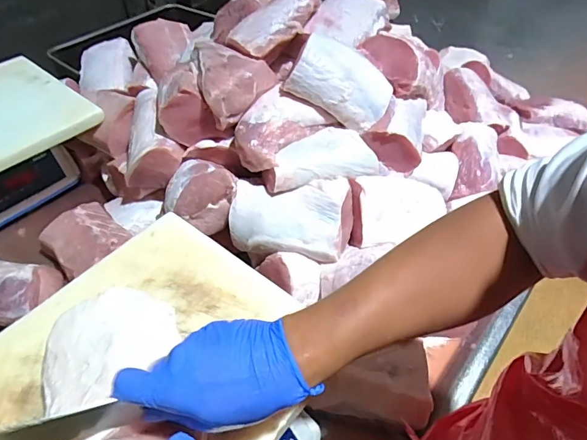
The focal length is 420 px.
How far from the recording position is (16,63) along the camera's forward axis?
904mm

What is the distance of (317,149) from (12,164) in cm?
51.0

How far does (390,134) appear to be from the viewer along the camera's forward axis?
66.4cm

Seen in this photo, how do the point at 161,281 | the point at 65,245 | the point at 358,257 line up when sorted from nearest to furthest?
1. the point at 161,281
2. the point at 358,257
3. the point at 65,245

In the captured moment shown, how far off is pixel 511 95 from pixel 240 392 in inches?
39.24

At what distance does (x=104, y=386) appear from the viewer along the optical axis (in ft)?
1.189

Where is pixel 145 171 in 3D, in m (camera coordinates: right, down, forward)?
(-0.243, -0.081, 0.698)

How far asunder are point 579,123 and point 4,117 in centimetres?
120.5

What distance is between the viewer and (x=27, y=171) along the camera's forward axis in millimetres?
821

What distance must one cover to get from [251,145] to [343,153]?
0.477 feet

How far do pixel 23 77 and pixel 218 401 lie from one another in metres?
0.857

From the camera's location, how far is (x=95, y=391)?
0.361 m

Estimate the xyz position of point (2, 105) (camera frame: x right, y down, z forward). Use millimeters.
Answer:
(-562, -221, 820)

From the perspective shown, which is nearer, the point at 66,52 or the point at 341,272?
the point at 341,272

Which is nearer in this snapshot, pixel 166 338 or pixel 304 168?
pixel 166 338

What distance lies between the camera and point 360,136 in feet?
2.218

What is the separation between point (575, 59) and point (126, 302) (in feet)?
5.062

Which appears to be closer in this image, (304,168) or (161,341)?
(161,341)

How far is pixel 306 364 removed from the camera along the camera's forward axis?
30.9 centimetres

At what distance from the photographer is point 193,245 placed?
54.1cm

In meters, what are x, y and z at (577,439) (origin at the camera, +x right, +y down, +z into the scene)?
(0.146, 0.113, 0.217)

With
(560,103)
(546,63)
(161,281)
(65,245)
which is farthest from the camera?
(546,63)

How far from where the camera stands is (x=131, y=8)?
248.0 cm
